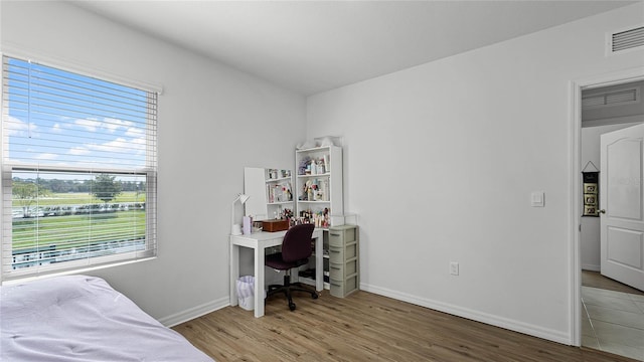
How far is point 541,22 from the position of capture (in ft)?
7.91

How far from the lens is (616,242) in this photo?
3771 millimetres

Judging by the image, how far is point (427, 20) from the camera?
7.86 feet

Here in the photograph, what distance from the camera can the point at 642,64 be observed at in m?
2.16

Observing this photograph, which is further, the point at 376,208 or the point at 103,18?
the point at 376,208

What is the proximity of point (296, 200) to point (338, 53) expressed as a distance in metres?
2.02

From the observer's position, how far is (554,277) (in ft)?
8.07

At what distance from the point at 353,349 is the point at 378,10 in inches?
104

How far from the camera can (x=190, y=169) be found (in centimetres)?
289

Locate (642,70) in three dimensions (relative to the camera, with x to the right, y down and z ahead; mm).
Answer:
(2337, -803, 2160)

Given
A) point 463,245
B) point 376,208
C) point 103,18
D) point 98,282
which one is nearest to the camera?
point 98,282

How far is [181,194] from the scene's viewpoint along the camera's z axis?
2816 millimetres

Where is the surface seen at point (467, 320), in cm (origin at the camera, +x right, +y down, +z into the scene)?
(139, 133, 283)

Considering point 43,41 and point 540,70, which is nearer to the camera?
point 43,41

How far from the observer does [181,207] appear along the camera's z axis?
111 inches

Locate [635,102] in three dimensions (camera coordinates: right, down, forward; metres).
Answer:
(3.34, -0.84, 3.15)

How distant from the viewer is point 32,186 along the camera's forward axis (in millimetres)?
2006

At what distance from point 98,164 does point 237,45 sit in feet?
5.14

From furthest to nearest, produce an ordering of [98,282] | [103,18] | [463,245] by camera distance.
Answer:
[463,245]
[103,18]
[98,282]

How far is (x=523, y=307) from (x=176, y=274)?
313 cm

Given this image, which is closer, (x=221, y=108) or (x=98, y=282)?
(x=98, y=282)

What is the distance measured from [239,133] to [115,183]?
4.43 ft

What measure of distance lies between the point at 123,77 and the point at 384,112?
261cm
